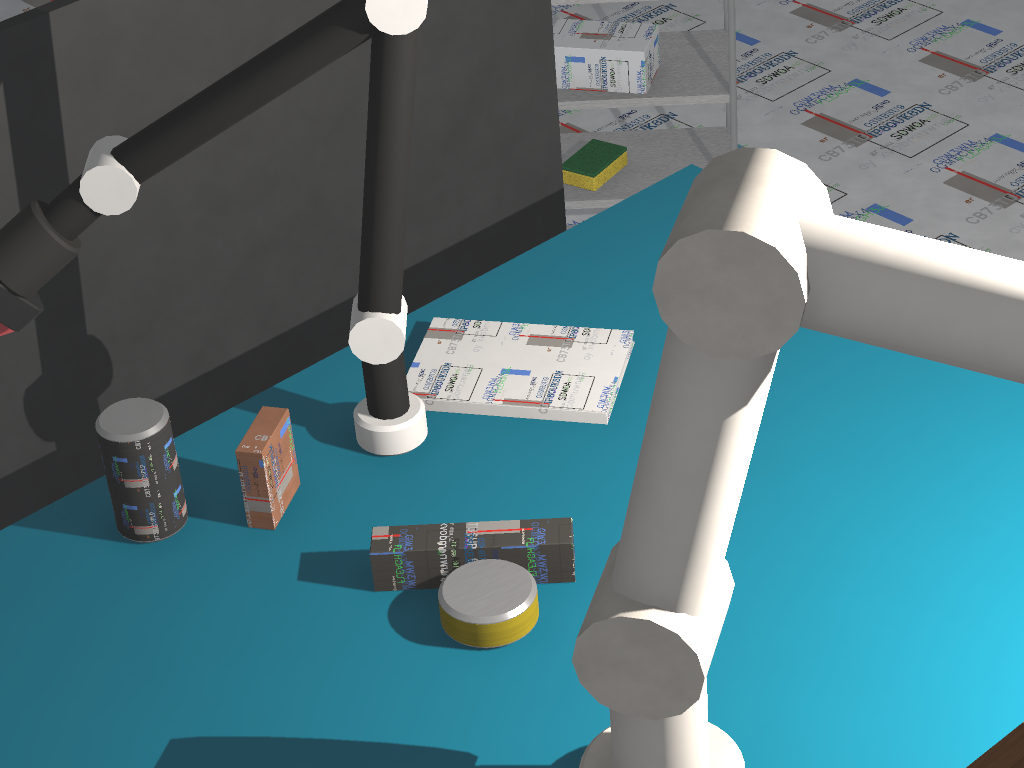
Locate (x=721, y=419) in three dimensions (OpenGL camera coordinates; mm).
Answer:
(139, -23, -1512)

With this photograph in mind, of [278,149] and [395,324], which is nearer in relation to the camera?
[395,324]

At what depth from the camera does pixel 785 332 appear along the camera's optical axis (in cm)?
143.7

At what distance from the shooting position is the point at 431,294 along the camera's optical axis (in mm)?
2747

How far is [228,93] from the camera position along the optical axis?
200.7 centimetres

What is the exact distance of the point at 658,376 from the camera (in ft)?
5.05

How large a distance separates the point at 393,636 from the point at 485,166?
35.48 inches

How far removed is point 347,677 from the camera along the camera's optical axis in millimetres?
1923

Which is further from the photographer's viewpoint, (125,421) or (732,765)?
(125,421)

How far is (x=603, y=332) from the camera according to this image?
2304 millimetres

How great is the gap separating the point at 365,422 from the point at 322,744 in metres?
0.40

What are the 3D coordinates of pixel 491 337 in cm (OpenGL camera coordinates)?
(-2.1, 4.7, -231.1)

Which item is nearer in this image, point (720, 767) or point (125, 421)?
point (720, 767)

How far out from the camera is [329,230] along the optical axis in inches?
102.07

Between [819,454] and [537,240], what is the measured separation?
0.79 meters

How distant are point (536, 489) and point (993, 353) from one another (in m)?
0.76

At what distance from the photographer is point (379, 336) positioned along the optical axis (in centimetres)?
210.4

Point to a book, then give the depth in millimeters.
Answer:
(520, 369), 2260 millimeters
